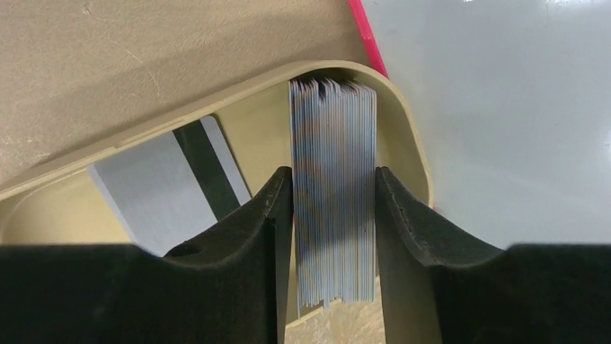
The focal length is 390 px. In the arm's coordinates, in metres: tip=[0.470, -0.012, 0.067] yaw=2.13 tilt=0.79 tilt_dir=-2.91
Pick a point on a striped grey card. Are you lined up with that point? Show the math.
Striped grey card: at (332, 106)
Where the gripper would land if it went straight down: (334, 174)
Error right in the image: about -0.001 m
Error up in the image: about 0.027 m
Image right, in the arm's axes = (cos(yaw), sin(yaw)) = (cos(2.13), sin(2.13)) = (-0.531, 0.848)
Image up, in the arm's axes = (-sin(yaw), cos(yaw)) = (-0.848, -0.531)
Move = error right * image right + error up * image up = -0.001 * (-0.531, 0.848) + 0.027 * (-0.848, -0.531) = (-0.022, -0.015) m
Target = tip + move = (0.470, -0.012) + (-0.022, -0.015) = (0.448, -0.027) m
Distance to move = sqrt((-0.022)^2 + (-0.015)^2) = 0.027 m
Lined up (within 0.02 m)? 0.027 >= 0.02, so no
